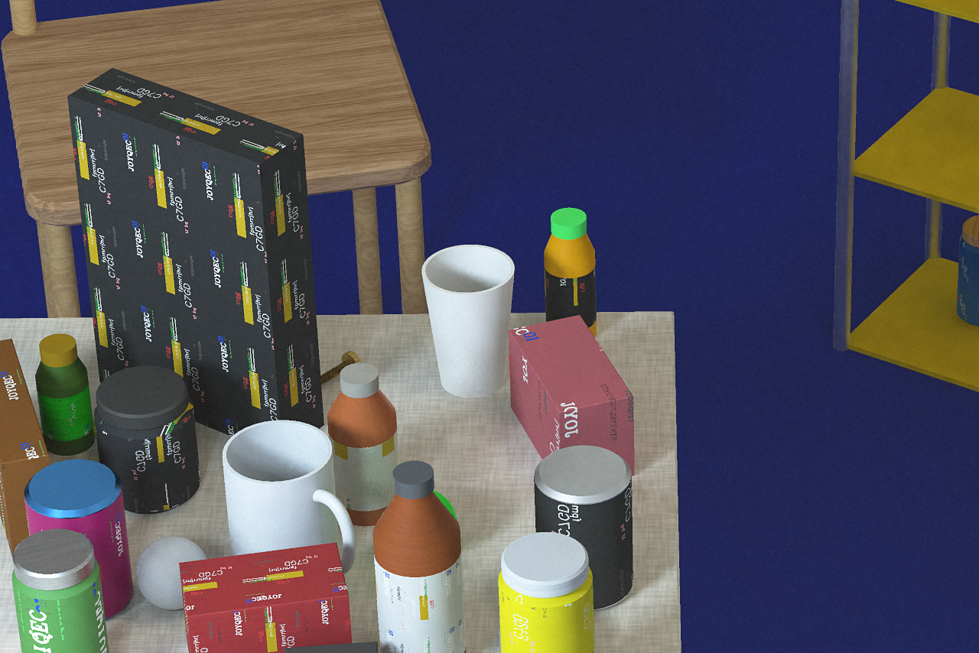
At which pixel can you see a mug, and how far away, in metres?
(284, 490), 2.693 metres

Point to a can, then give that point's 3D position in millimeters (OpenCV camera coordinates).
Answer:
[590, 513], at (76, 140, 2671)

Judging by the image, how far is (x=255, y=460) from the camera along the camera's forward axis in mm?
2770

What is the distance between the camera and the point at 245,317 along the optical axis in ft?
9.36

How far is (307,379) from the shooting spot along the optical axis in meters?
2.90

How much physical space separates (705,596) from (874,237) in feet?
2.54

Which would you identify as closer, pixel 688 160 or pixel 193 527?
pixel 193 527

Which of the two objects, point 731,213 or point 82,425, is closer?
point 82,425

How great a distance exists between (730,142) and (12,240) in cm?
95.4

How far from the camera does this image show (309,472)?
2.78 m

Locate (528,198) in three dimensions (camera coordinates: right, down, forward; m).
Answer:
(0.050, -0.167, 4.622)

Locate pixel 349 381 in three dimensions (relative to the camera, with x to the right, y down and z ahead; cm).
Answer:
(-10.9, 4.3, 277.2)

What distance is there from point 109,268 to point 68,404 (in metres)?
0.12

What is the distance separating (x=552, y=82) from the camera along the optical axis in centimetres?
487.5

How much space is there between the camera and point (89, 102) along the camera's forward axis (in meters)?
2.85

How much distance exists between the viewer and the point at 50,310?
4.29 meters

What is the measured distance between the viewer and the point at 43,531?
261.5cm

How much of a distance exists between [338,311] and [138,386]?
1.59 m

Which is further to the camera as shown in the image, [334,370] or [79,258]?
[79,258]
